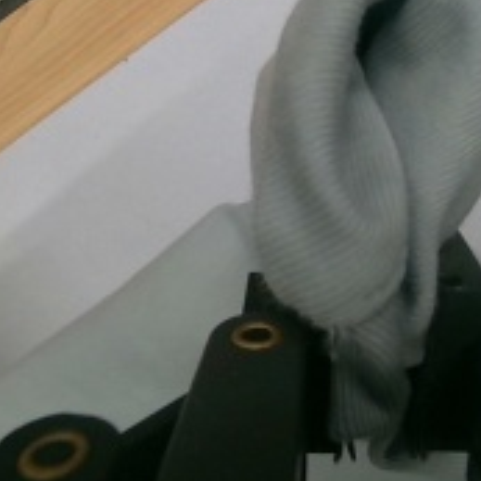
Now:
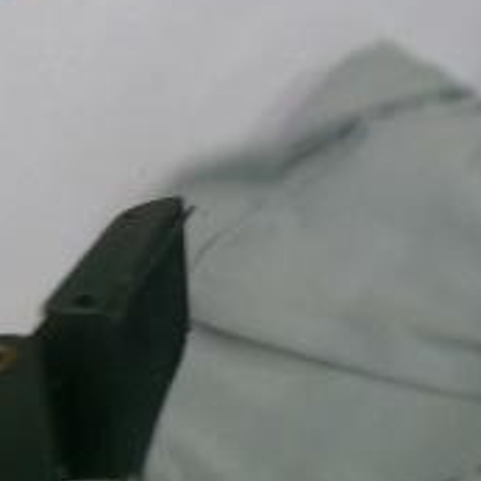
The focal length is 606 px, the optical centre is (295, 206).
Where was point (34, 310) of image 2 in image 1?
[248, 269]
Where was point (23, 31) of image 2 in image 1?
[250, 34]
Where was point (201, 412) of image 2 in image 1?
hidden
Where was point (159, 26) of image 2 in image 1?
hidden
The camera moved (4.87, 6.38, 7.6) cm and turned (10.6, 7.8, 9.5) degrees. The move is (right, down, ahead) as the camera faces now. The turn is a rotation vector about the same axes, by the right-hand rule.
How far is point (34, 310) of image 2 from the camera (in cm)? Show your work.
In image 1: (248, 269)
Lens distortion: small
Corrected for the turn = (248, 269) rotated by (-10.6, -7.8, -9.5) degrees = (182, 403)
Parallax in x = 182 - 34 = 148 px
Pixels from centre = 182 - 295 = -113 px
Depth = (focal length * move right - pixels from centre * move ahead) / parallax = (606 * 4.87 - (-113) * 7.6) / 148 = (2951.22 - (-858.8)) / 148 = 3810.02 / 148 = 25.7 cm
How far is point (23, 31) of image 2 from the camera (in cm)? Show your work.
In image 1: (250, 34)
Lens distortion: small
Corrected for the turn = (250, 34) rotated by (-10.6, -7.8, -9.5) degrees = (150, 164)
Parallax in y = 164 - 31 = 133 px
Pixels from centre = 164 - 206 = -42 px
Depth = (focal length * move down - pixels from centre * move ahead) / parallax = (606 * 6.38 - (-42) * 7.6) / 133 = (3866.28 - (-319.2)) / 133 = 4185.48 / 133 = 31.5 cm
